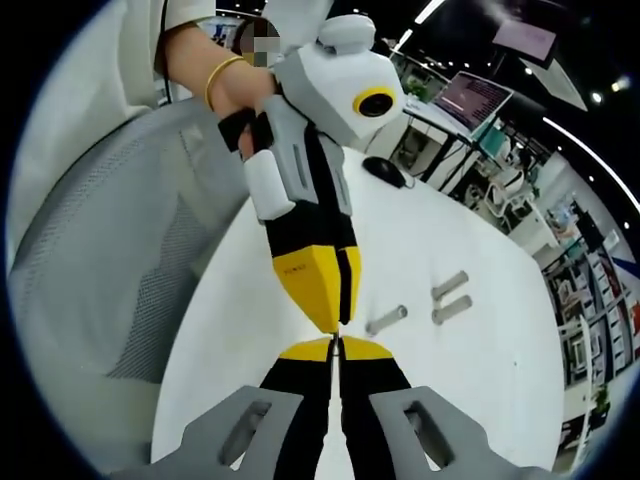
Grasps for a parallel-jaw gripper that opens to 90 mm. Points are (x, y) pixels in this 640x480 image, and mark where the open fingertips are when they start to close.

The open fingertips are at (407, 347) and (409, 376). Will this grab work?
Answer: No

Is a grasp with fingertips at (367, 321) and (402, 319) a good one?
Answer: Yes

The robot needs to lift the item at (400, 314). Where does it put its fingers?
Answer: [[382, 338], [389, 305]]

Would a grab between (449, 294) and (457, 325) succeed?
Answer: Yes

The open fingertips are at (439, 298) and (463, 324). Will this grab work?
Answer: Yes

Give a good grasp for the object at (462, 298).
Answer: [[447, 296], [458, 321]]

